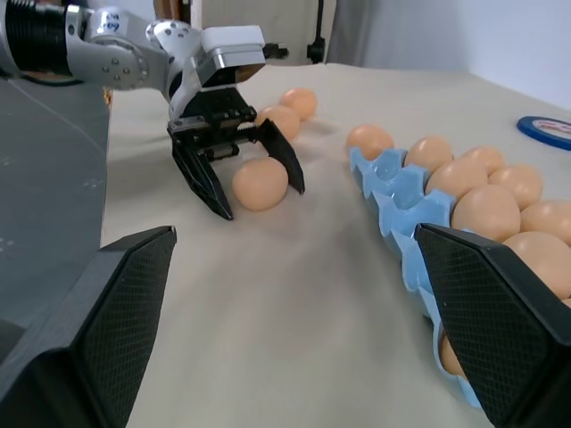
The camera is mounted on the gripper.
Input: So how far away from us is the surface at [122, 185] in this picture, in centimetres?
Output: 30.4 centimetres
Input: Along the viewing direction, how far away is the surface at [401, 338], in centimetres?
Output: 19.9 centimetres
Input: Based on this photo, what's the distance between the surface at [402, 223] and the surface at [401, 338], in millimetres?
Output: 86 millimetres
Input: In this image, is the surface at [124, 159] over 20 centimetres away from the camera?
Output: Yes
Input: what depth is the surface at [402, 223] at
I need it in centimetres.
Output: 25.3 centimetres
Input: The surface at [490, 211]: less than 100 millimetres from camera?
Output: No
